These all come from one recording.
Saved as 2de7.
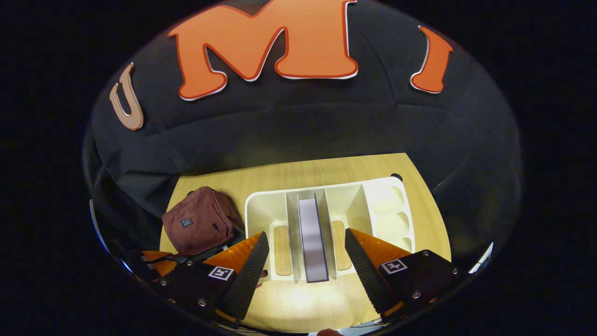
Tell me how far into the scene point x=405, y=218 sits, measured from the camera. 24.9 cm
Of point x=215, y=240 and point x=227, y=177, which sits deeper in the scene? point x=227, y=177
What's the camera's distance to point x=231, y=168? 55.0 cm
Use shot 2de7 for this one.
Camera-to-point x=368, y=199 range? 27.2 cm
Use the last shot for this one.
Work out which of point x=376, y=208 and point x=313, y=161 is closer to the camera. point x=376, y=208
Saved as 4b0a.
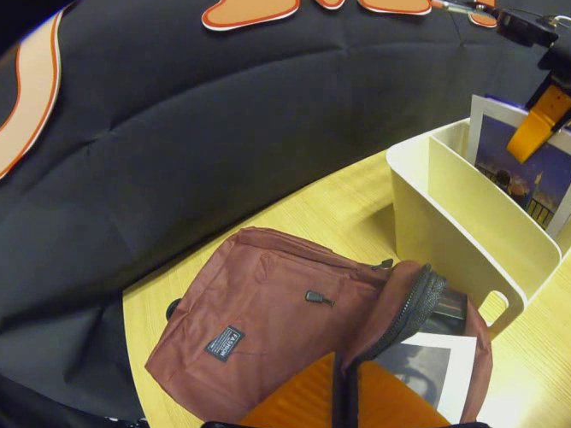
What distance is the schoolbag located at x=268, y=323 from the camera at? 31.7 cm
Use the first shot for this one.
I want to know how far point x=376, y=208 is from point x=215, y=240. 40.1 cm
